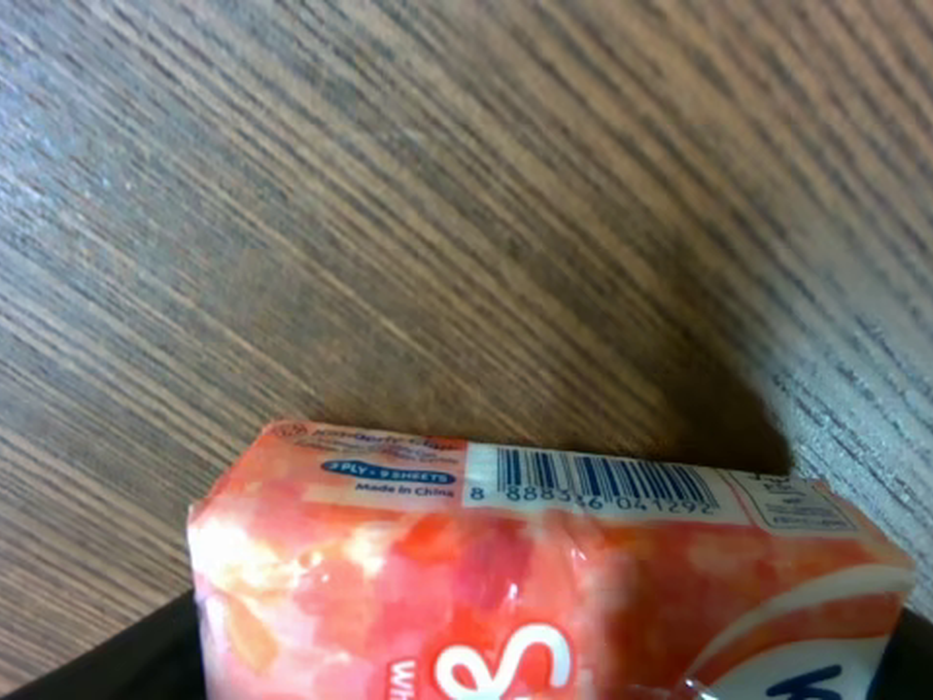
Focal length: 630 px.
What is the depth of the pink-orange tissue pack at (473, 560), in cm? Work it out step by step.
Actual size ~ 7.3 cm
Endpoints: (191, 560), (910, 560)
Size in pixels = 910 - 191 = 719 px
Distance from the camera = focal length * actual size / size in pixels = 630 * 7.3 / 719 = 6.4 cm
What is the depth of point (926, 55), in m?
0.069
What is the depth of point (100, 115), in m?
0.071
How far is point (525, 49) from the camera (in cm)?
6.9
